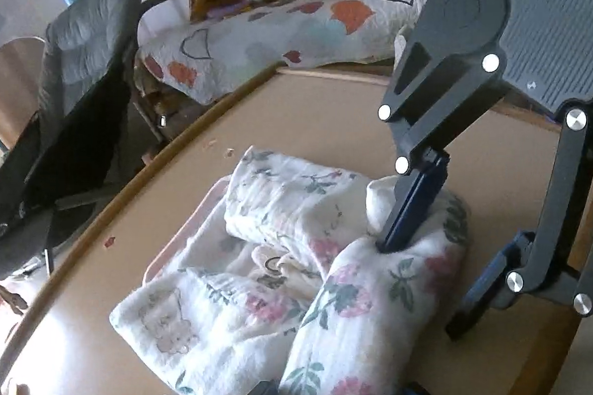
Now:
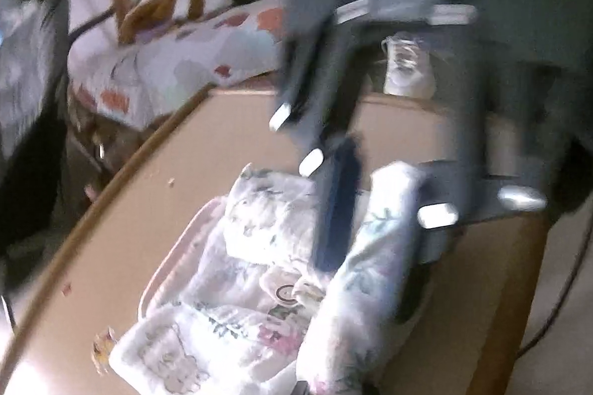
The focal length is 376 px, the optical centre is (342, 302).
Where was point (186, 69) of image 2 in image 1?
[257, 51]
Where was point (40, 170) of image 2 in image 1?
[99, 130]
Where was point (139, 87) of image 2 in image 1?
[207, 63]
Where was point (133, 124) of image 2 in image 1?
[198, 98]
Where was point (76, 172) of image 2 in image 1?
[136, 137]
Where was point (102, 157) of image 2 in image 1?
[163, 126]
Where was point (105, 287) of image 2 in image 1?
[146, 246]
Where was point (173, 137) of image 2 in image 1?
[234, 110]
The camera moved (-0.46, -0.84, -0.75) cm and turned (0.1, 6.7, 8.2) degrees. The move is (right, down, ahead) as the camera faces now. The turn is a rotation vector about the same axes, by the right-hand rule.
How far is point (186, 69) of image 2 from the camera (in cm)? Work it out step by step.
Match in image 1: (257, 51)
Lens distortion: too large to triangulate
Depth by eye ≈ 75.9 cm
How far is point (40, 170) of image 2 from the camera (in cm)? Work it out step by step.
Match in image 1: (99, 130)
Lens distortion: too large to triangulate
Depth by eye ≈ 54.2 cm
